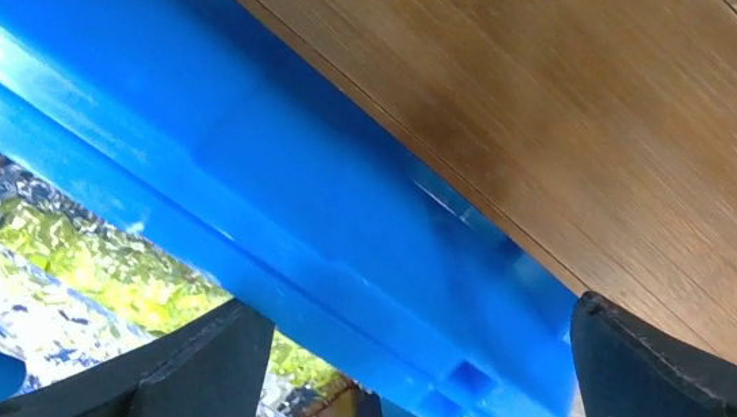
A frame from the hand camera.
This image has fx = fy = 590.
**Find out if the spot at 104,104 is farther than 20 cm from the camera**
No.

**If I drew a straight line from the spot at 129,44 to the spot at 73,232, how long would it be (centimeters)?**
About 9.9 cm apart.

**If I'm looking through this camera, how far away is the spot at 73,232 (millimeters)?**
The spot at 73,232 sits about 209 mm away.

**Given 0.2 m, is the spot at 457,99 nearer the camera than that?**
Yes.

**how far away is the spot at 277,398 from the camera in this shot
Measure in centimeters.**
The depth is 24.5 cm.

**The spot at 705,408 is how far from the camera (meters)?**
About 0.071 m from the camera.

